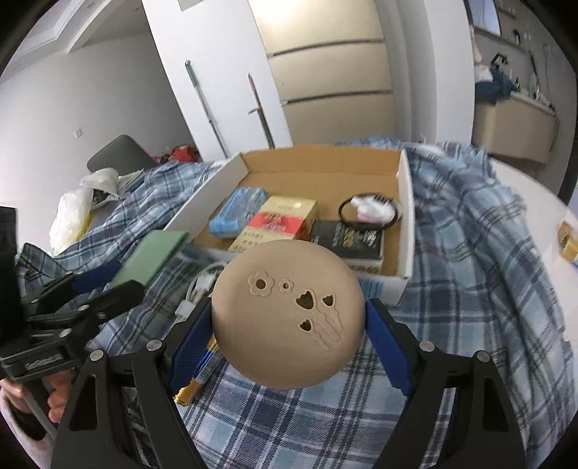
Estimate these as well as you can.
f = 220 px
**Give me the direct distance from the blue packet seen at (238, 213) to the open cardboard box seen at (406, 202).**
about 0.168 m

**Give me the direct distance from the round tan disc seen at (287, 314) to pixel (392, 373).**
about 0.056 m

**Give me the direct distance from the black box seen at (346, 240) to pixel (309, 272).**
about 0.077 m

